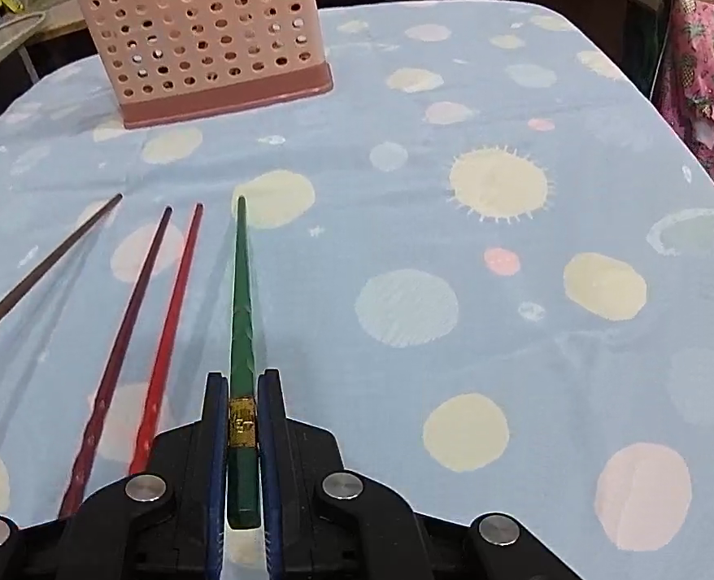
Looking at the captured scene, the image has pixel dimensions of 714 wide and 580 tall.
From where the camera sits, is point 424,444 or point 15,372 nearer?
point 424,444

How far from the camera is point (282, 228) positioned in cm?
28.6

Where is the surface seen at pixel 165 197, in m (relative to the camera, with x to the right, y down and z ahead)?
(-0.127, -0.062, 0.315)

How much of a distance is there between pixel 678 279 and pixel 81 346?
32.6 cm

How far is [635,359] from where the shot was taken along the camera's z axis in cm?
21.0

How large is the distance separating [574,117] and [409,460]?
0.922 ft

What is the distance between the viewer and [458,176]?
302mm

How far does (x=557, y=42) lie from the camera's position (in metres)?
0.43

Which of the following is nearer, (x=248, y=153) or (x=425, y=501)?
(x=425, y=501)

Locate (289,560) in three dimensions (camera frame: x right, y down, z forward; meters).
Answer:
(-0.008, 0.039, 0.064)

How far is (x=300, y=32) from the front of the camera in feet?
1.16

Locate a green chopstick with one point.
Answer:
(241, 288)

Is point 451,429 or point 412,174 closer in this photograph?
point 451,429

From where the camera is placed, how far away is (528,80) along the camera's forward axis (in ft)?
1.25

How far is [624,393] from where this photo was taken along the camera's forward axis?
20.0 centimetres

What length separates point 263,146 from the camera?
0.34 meters

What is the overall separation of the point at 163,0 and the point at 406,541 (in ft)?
1.26

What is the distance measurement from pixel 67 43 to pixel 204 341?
0.71 meters
